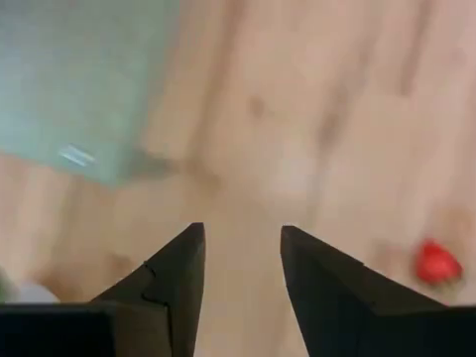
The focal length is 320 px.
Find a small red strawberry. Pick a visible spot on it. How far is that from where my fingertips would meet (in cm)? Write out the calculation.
Where the fingertips would meet: at (243, 237), depth: about 11.0 cm
Small red strawberry: at (439, 269), depth: about 25.6 cm
Forward = object depth - fingertip depth = 25.6 - 11.0 = 14.6 cm
Right of the fingertips: about 17.2 cm
Down from the fingertips: about 5.2 cm
Distance = sqrt(forward^2 + right^2 + down^2) = sqrt(14.6^2 + 17.2^2 + 5.2^2) = 23.2 cm
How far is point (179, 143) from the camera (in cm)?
29.1
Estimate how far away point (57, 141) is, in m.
0.16
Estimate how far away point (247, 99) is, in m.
0.29
